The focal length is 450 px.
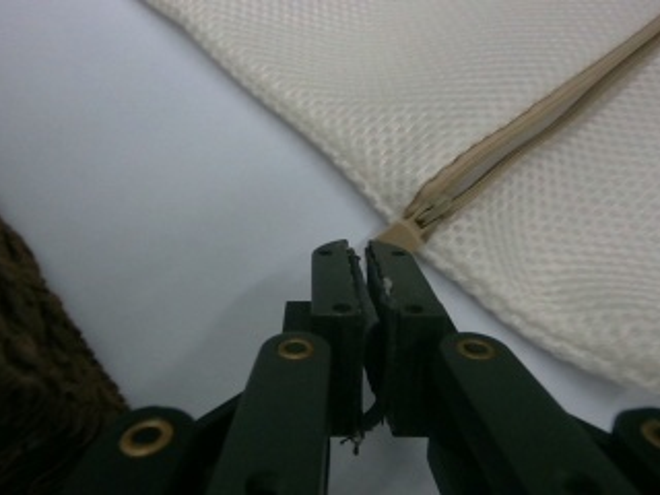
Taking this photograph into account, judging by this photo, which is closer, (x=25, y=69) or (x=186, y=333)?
(x=186, y=333)

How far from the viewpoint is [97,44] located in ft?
0.623

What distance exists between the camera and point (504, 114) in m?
0.153

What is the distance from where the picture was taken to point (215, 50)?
0.607 ft

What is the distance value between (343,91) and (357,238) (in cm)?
6.0

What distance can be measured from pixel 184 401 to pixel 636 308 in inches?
4.91

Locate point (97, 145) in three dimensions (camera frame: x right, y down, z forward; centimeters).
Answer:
(-8.4, -3.7, 16.0)

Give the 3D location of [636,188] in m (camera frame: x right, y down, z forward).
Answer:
(0.098, -0.019, 0.144)

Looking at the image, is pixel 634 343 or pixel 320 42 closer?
pixel 634 343

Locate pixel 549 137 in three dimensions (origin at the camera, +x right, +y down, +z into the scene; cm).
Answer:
(7.5, -3.8, 15.3)

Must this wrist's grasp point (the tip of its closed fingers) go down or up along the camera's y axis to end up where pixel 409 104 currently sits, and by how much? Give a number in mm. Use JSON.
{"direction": "up", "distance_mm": 58}

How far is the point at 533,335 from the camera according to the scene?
12.4 centimetres

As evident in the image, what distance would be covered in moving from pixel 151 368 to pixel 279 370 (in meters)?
0.068

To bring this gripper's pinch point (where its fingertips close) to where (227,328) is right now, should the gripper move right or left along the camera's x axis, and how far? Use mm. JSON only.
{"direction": "left", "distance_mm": 36}

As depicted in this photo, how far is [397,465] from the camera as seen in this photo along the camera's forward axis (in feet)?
0.305

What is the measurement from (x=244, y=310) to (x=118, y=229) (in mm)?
51

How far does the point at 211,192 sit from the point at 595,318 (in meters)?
0.122

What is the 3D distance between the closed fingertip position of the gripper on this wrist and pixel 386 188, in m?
0.042

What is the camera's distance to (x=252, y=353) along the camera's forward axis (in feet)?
0.396

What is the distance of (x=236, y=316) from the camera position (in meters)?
0.127

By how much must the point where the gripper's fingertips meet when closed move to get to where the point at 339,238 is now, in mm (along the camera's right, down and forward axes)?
(-5, -10, 28)

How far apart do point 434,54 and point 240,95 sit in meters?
0.077

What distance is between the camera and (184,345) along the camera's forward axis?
12.2 centimetres

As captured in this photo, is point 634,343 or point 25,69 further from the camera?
point 25,69

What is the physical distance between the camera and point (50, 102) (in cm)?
17.1
